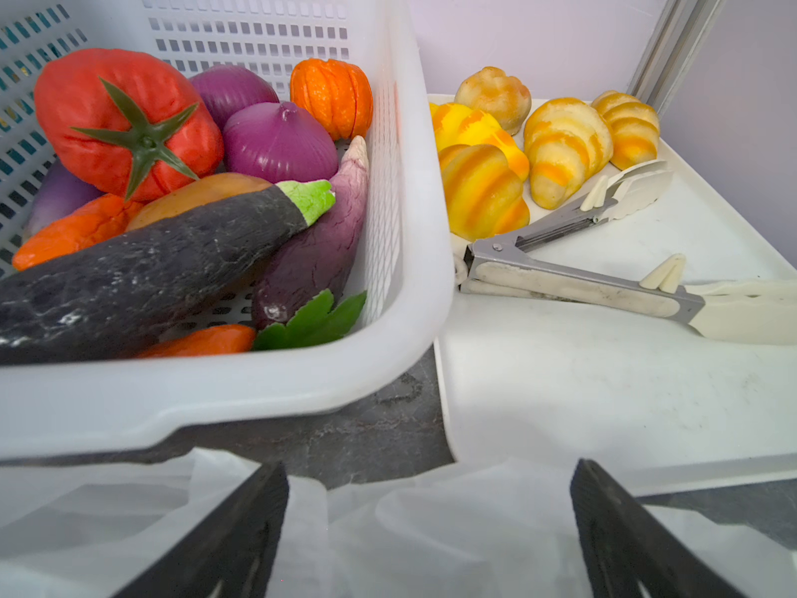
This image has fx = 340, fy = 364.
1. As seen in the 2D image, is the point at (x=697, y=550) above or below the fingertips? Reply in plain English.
In the 2D image, the point at (x=697, y=550) is below the fingertips.
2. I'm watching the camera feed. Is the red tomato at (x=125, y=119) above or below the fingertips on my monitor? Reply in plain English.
In the photo, the red tomato at (x=125, y=119) is above the fingertips.
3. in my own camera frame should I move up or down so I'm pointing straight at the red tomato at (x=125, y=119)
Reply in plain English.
In the picture, up.
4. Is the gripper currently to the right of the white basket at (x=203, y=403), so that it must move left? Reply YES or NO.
YES.
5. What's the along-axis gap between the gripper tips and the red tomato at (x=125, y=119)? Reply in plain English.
Roughly 12.6 centimeters.
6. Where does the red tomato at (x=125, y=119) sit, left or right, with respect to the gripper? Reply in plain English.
Left.
